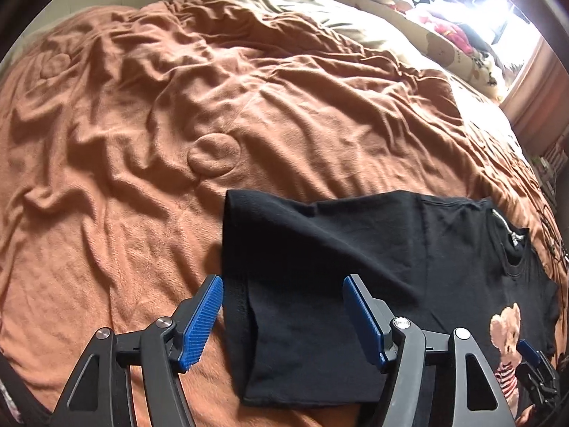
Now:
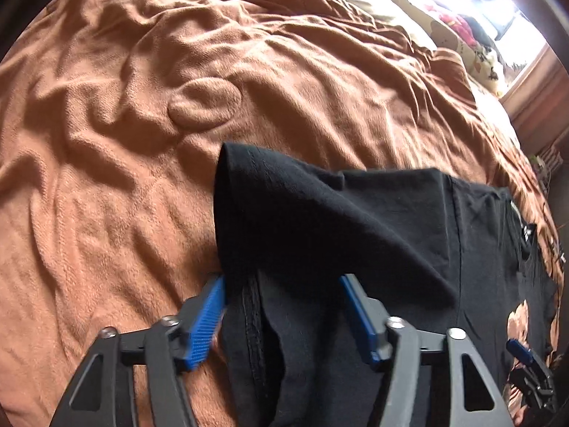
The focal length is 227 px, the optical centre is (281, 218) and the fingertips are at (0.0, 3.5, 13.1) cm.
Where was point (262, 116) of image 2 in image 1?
[255, 164]
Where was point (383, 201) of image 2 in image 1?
[348, 222]
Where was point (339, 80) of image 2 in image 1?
[317, 125]
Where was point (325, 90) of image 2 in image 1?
[305, 135]
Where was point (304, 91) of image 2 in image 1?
[287, 140]
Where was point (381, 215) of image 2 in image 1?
[346, 233]
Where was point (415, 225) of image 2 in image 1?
[375, 239]
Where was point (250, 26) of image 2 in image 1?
[248, 74]
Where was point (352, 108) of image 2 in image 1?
[326, 149]
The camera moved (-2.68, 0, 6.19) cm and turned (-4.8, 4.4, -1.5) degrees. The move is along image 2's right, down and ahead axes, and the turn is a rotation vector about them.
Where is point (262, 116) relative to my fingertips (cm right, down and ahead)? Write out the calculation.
Same point in image 1: (255, 164)
Lens distortion: too large to triangulate
Depth ≈ 15.2 cm
Right of the camera ≈ -1.4 cm
Down from the camera ≈ -7.4 cm
Offset = (right, down, depth) − fingertips = (-1.4, -7.4, 15.2) − (0.0, 3.5, 13.1) = (-1.4, -10.9, 2.1) cm
If I closed now, would that point be between the fingertips? no
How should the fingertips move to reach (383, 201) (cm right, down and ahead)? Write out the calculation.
Same point in image 1: (348, 222)
Lens distortion: too large to triangulate
Depth ≈ 15.5 cm
Right of the camera ≈ 7.5 cm
Down from the camera ≈ -1.2 cm
Offset = (right, down, depth) − fingertips = (7.5, -1.2, 15.5) − (0.0, 3.5, 13.1) = (7.5, -4.7, 2.4) cm
If I closed now, would that point be between the fingertips? no
